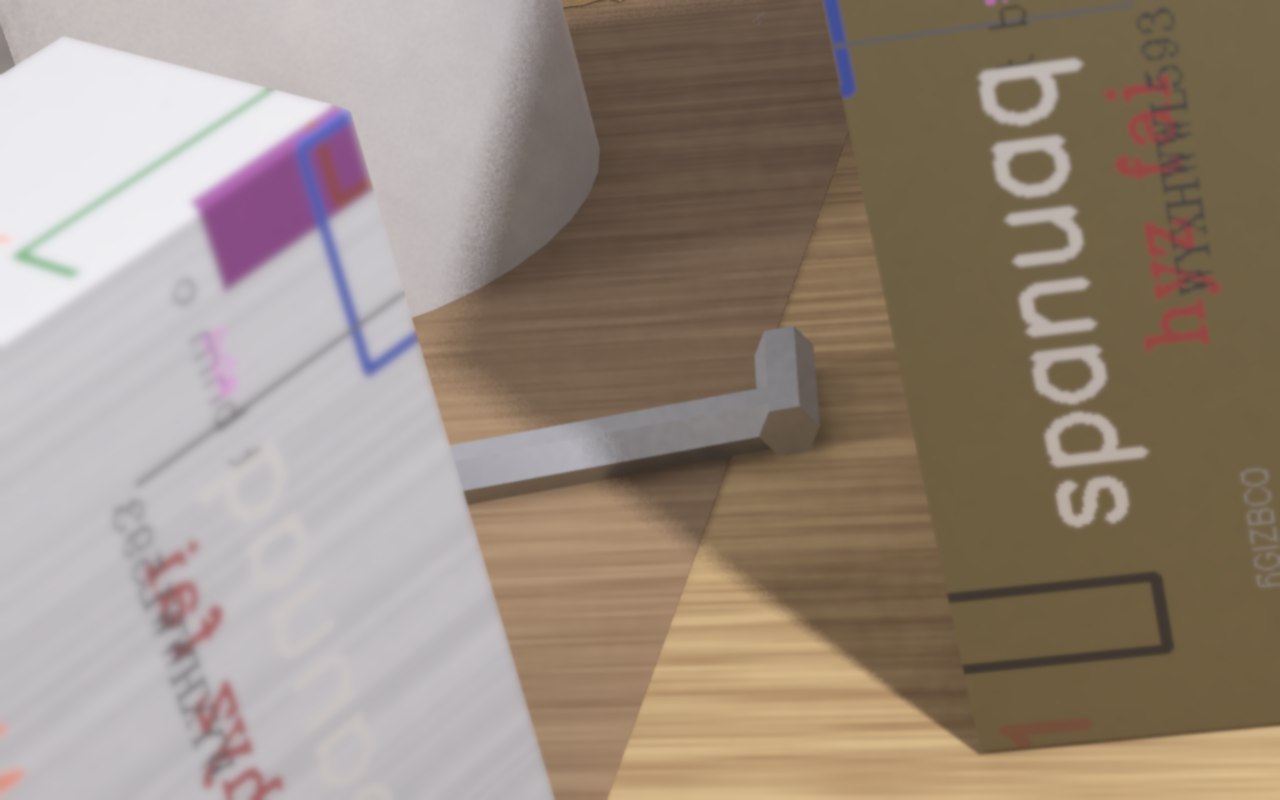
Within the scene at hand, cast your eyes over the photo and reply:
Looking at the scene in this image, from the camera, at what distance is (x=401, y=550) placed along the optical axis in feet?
0.915

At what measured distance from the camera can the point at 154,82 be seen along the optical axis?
0.900 ft

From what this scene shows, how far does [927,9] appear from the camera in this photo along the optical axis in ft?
1.243

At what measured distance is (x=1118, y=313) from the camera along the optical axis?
15.64 inches

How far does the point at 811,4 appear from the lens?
2.045 ft

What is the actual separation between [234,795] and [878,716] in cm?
18.6

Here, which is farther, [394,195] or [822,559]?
[394,195]

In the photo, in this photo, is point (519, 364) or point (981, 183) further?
point (519, 364)

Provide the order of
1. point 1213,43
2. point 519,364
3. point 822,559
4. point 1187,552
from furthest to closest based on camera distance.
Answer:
point 519,364
point 822,559
point 1187,552
point 1213,43

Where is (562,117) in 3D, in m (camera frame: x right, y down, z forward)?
(-0.013, -0.046, 0.571)

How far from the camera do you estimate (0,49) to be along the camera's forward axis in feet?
2.121

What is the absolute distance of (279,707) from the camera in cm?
27.3

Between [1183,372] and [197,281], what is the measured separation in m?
0.173

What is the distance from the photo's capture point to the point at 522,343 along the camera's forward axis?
0.545 meters

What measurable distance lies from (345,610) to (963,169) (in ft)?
0.443

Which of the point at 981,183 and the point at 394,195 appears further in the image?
the point at 394,195

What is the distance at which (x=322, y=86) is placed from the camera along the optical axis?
0.536 meters

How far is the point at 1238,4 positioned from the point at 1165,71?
0.011 meters

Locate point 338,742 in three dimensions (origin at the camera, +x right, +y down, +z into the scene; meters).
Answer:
(-0.024, 0.027, 0.279)

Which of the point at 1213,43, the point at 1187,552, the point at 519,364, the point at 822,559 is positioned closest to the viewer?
the point at 1213,43

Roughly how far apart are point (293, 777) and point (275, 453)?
0.028m

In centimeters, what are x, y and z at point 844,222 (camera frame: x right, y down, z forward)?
(3.3, -2.8, 55.5)
